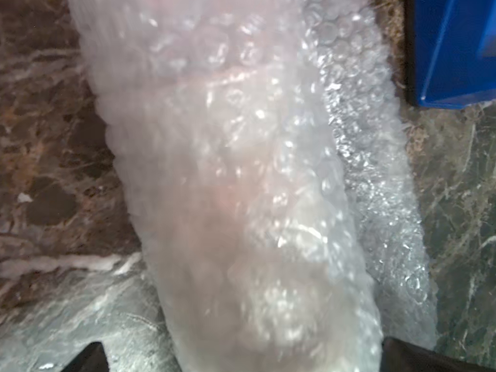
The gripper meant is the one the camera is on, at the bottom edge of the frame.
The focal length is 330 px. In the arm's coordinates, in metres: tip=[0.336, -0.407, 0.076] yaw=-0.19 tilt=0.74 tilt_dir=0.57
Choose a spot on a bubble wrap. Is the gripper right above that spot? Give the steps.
Bubble wrap: pixel (200, 21)
Where the gripper would land: (176, 301)
Error right in the image ~ -0.011 m, after correcting for the viewing angle (in raw pixels, the point is right of the landing spot)
Error up in the image ~ 0.092 m
Image right, in the arm's axes = (cos(yaw), sin(yaw)) = (cos(-0.19), sin(-0.19)) = (0.982, -0.189)
Image up, in the arm's axes = (-sin(yaw), cos(yaw)) = (0.189, 0.982)
Move = error right * image right + error up * image up = -0.011 * (0.982, -0.189) + 0.092 * (0.189, 0.982) = (0.007, 0.092) m
Goal = tip + move = (0.336, -0.407) + (0.007, 0.092) = (0.343, -0.315) m
Length of the move = sqrt(0.007**2 + 0.092**2) = 0.092 m
Lined up (within 0.02 m)? 0.092 >= 0.02, so no
